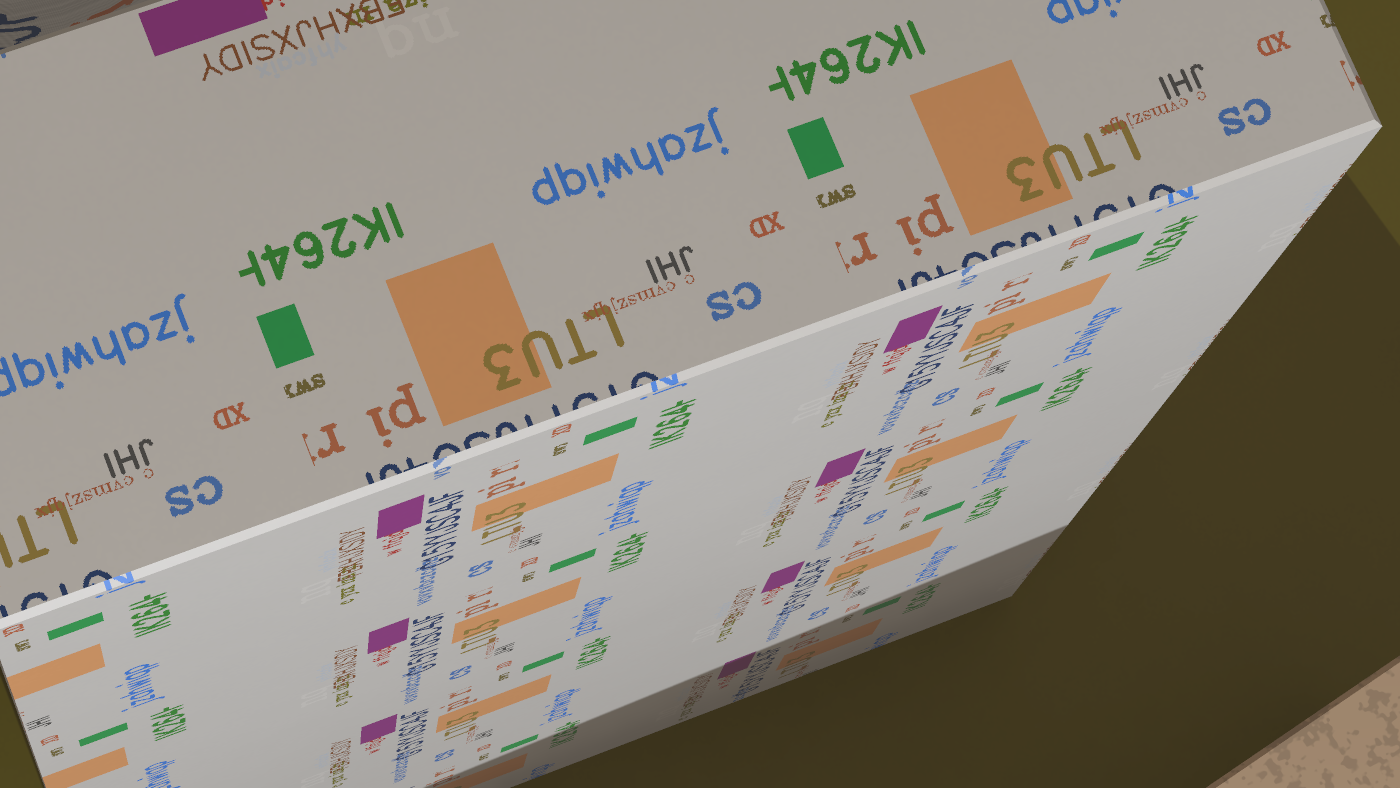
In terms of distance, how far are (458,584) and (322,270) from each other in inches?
2.54

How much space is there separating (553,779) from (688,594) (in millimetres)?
108

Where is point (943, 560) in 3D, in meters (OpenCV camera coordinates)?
(0.036, 0.024, 0.569)

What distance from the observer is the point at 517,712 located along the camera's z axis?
54.9 centimetres

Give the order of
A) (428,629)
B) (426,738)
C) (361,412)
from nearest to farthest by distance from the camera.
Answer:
(361,412)
(428,629)
(426,738)

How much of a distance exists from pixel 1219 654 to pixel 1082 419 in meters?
0.135

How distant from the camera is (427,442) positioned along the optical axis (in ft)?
1.289

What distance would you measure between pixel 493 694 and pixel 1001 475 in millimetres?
75

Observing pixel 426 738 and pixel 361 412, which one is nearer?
pixel 361 412

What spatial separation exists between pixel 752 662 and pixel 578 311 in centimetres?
19.8

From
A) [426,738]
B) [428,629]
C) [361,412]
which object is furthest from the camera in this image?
[426,738]

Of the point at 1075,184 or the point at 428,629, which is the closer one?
the point at 1075,184

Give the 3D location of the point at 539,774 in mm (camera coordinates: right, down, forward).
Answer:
(-25, 60, 611)

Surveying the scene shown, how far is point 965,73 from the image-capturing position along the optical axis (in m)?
0.410

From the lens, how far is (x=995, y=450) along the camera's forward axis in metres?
0.503

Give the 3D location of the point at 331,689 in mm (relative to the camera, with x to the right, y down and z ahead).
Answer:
(-45, 36, 480)

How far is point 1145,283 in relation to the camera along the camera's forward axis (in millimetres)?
442

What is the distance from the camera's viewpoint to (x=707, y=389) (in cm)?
40.6

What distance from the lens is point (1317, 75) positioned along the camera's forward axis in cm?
41.3

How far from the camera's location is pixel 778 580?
53.1 cm

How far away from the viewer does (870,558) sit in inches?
21.37

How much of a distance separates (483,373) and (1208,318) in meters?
0.116

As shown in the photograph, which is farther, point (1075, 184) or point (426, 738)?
point (426, 738)
